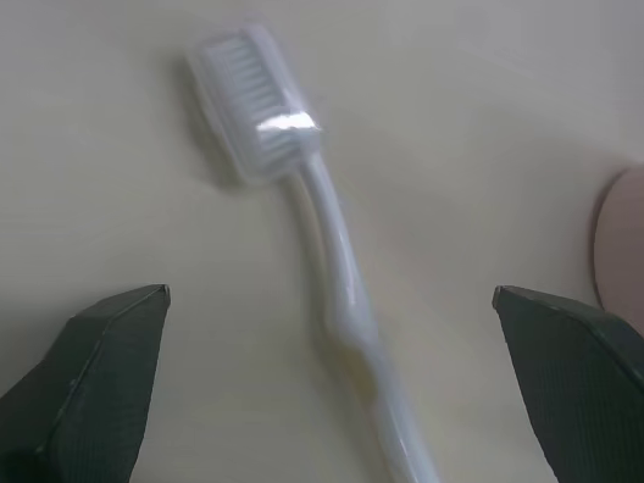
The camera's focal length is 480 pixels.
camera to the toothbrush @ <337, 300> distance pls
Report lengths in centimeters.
~11.4 cm

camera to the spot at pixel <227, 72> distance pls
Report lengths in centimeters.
~10.9 cm

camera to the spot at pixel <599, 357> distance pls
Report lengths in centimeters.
~6.9 cm

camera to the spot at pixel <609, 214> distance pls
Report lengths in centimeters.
~16.9 cm

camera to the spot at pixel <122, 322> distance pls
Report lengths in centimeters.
~7.4 cm

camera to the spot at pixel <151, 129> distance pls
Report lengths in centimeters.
~10.4 cm

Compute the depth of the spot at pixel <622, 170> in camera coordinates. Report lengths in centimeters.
~17.0 cm

